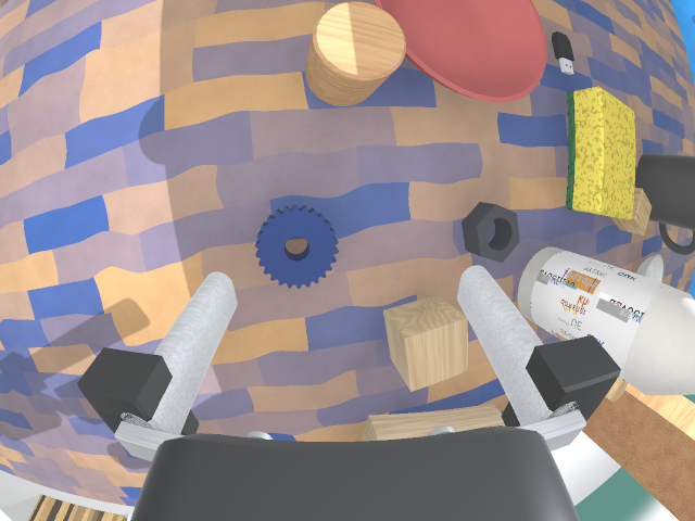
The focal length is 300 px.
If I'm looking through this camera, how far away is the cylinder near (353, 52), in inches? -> 3.9 in
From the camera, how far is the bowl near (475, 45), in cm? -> 14.6 cm
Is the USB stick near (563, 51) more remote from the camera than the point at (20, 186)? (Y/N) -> Y
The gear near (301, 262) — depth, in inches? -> 5.8 in
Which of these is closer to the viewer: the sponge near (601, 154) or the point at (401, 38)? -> the point at (401, 38)
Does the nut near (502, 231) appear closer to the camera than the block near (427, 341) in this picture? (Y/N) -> N
